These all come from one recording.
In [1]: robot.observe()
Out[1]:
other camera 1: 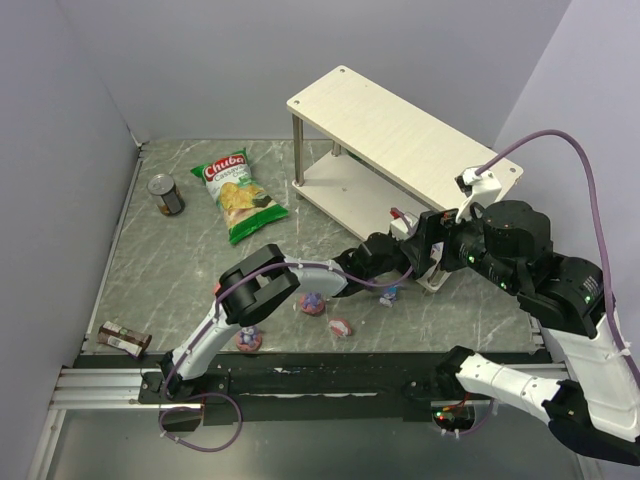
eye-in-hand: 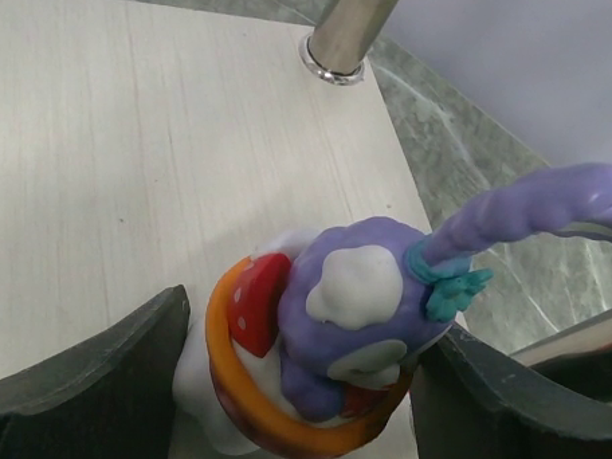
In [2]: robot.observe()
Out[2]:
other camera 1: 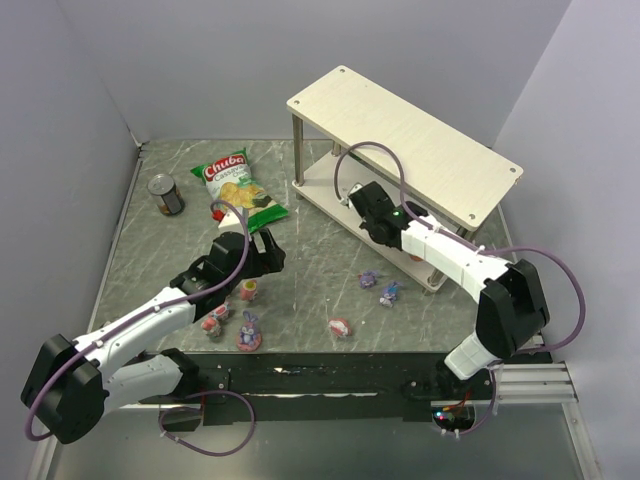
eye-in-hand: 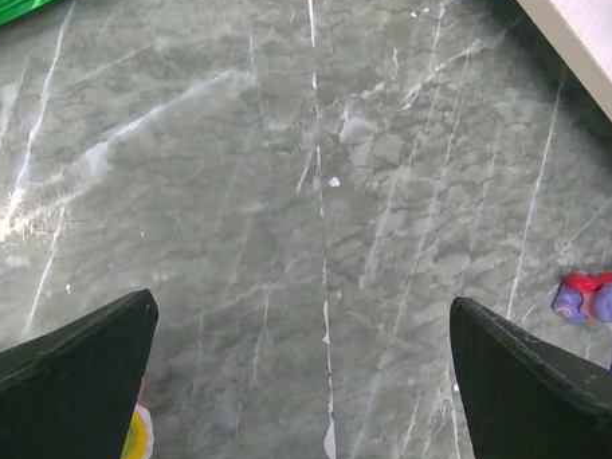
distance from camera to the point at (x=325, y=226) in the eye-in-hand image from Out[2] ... 286 mm
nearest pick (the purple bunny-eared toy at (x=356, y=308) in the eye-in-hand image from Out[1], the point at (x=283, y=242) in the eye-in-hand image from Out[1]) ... The purple bunny-eared toy at (x=356, y=308) in the eye-in-hand image from Out[1]
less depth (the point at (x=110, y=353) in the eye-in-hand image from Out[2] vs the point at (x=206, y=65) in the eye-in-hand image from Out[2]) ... The point at (x=110, y=353) in the eye-in-hand image from Out[2]
